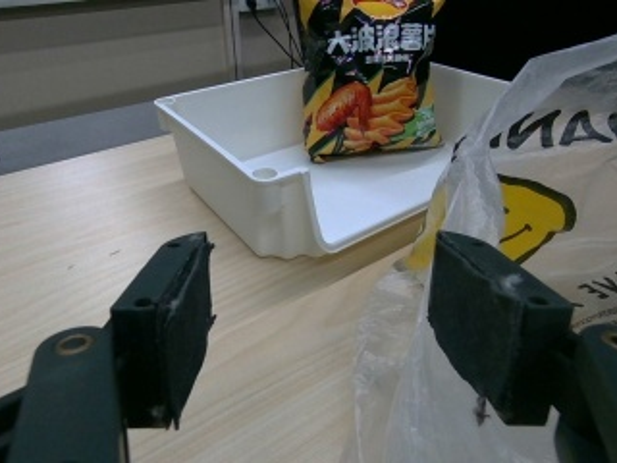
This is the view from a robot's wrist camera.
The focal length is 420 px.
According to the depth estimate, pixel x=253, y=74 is 166 cm from the camera.
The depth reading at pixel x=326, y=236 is 33 cm.
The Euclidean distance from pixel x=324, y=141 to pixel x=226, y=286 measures 19 cm.
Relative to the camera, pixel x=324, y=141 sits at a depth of 41 cm.
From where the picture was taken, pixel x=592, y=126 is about 22 cm away.
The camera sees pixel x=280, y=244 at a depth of 30 cm.
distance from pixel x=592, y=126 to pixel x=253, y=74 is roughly 159 cm
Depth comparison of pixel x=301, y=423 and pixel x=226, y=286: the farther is pixel x=226, y=286.
